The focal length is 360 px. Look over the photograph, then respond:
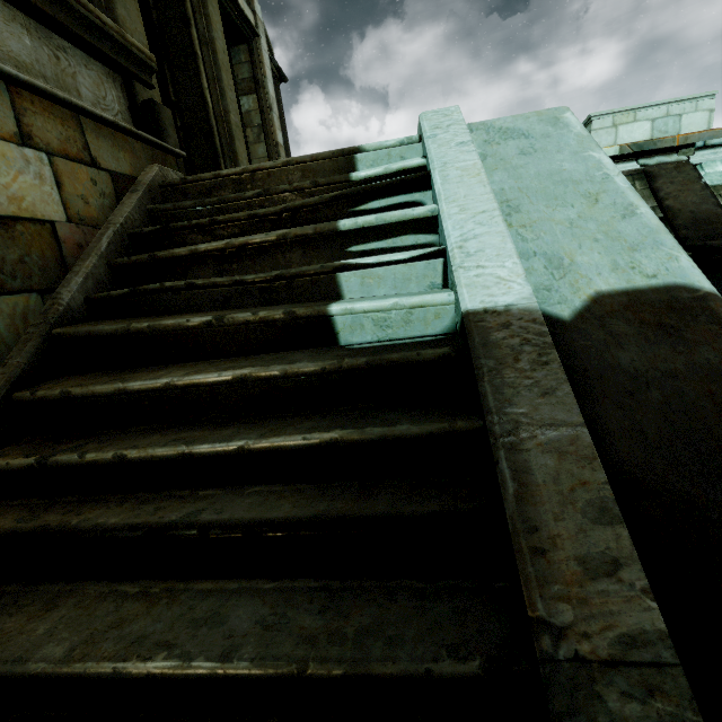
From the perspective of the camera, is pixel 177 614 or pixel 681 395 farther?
pixel 681 395

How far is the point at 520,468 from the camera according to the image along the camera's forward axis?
3.93 ft

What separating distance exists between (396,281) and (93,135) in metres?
2.66

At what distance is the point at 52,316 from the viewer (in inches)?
86.4

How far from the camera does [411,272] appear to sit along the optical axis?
2.09 m

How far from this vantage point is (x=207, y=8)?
5.29 meters

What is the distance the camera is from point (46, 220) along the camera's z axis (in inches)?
91.7

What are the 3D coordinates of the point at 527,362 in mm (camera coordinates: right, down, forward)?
(658, 7, 1427)

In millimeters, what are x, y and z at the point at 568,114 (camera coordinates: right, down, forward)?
(1561, -1859, 2723)

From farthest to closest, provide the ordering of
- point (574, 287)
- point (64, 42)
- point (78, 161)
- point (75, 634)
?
point (64, 42), point (78, 161), point (574, 287), point (75, 634)

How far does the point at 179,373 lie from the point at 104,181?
206 cm

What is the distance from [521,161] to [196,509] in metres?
2.83

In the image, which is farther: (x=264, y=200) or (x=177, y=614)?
(x=264, y=200)

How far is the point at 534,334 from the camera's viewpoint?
1499mm

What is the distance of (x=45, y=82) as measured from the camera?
2.62m

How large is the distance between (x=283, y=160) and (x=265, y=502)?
111 inches

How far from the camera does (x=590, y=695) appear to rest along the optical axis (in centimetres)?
87

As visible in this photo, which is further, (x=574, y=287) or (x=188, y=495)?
(x=574, y=287)

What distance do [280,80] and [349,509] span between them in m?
13.3

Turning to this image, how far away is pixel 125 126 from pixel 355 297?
2.59 m

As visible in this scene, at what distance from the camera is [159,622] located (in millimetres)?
1258

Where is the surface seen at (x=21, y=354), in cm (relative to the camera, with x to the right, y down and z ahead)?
(-189, -3, 201)

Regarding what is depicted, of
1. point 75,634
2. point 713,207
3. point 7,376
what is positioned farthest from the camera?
point 713,207
